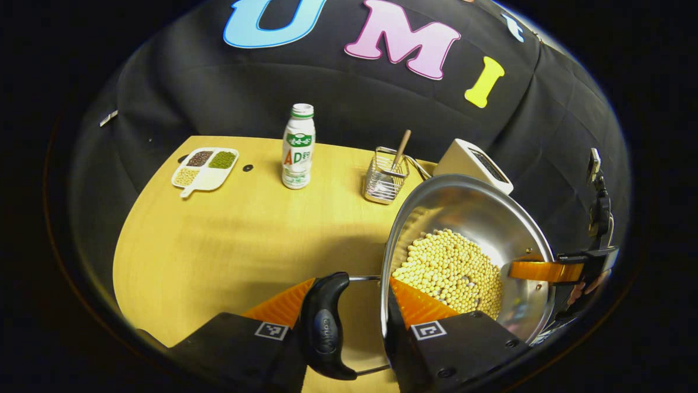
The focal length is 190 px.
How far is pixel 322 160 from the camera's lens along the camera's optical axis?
506mm

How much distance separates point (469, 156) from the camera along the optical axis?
0.40m

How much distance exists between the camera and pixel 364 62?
42.4 centimetres

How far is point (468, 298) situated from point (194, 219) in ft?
1.56

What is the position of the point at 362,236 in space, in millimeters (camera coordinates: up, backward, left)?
(-88, -358, -26)

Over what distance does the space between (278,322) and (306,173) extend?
35.2 centimetres

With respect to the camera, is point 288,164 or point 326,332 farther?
point 288,164

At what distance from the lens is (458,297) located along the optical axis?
0.15 meters

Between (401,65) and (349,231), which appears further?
(401,65)

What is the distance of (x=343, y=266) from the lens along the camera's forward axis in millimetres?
304

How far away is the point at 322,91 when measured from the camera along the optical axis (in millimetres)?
482

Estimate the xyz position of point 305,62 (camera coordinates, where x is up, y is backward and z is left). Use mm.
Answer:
(434, -395, 125)

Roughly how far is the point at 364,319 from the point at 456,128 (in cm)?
82.1

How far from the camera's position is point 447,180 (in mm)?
178

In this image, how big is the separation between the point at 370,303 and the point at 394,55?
71.8cm

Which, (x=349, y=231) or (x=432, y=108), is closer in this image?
(x=349, y=231)

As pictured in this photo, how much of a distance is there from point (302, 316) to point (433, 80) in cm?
73.4

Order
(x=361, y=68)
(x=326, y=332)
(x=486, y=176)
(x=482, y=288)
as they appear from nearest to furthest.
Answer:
1. (x=326, y=332)
2. (x=482, y=288)
3. (x=486, y=176)
4. (x=361, y=68)

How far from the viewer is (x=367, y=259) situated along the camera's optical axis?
32.4cm

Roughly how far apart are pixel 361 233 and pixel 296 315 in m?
0.29

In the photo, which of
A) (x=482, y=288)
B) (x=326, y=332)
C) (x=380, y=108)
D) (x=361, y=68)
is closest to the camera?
(x=326, y=332)

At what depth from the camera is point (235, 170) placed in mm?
408

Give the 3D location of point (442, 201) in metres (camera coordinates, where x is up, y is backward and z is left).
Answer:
(-0.007, -0.196, -0.107)
